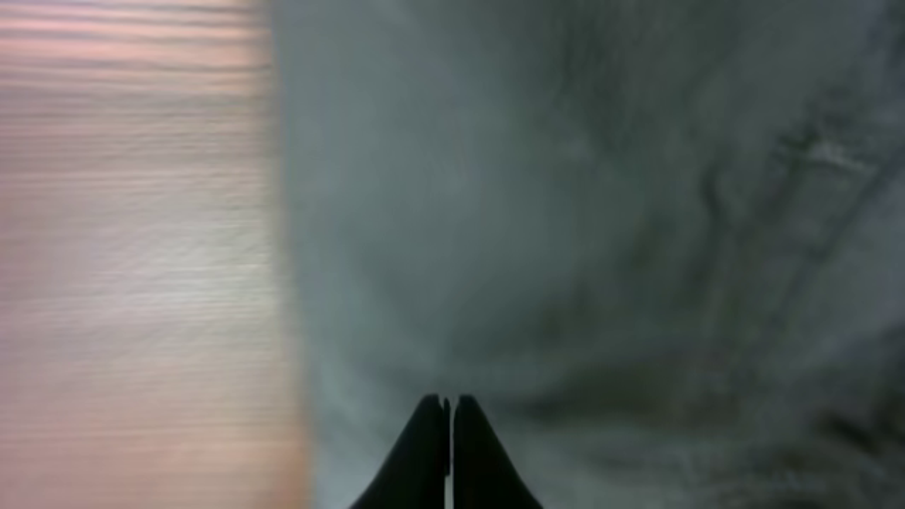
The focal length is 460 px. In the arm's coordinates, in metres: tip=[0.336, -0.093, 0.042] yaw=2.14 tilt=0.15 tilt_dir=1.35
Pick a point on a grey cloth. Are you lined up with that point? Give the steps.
Grey cloth: at (596, 184)
Where the gripper would land: (432, 260)
Offset right in the image ≈ 0.049 m
Offset up in the image ≈ 0.024 m
Image right, in the arm's axes = (cos(yaw), sin(yaw)) = (cos(2.14), sin(2.14)) = (-0.539, 0.842)
Image up, in the arm's axes = (-sin(yaw), cos(yaw)) = (-0.842, -0.539)
Move = offset right × image right + offset up × image up = 0.049 × (-0.539, 0.842) + 0.024 × (-0.842, -0.539) = (-0.047, 0.028) m
Goal = tip + move = (0.336, -0.093) + (-0.047, 0.028) = (0.289, -0.065) m
Length of the move = √((-0.047)² + 0.028²) = 0.055 m
Lined up (within 0.02 m)? 0.055 ≥ 0.02, so no
